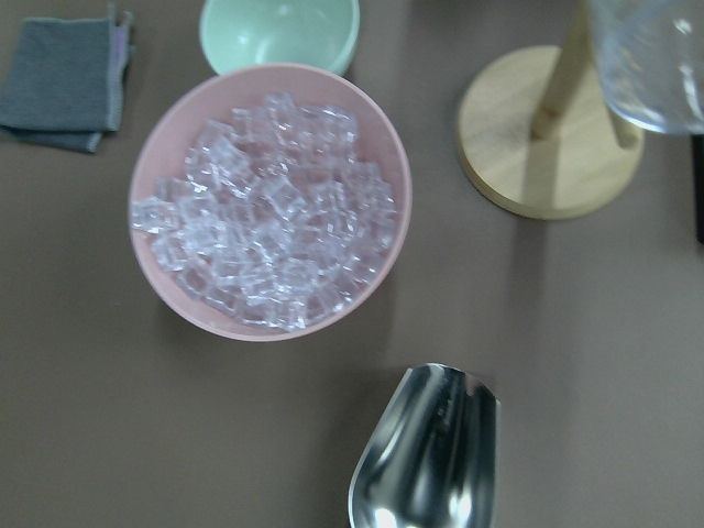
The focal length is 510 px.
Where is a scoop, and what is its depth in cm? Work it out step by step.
Location: (429, 451)
Opposite edges: (366, 444), (497, 448)
Span in the image = sqrt((497 - 366)^2 + (448 - 444)^2) = 131 px
Real span: about 9.0 cm
Depth = focal length * real span / span in the image = 510 * 9.0 / 131 = 35.0 cm
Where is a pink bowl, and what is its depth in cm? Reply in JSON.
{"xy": [402, 220], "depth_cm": 33.0}
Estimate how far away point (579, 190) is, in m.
0.41
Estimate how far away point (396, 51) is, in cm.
46.5
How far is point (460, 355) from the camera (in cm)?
40.4
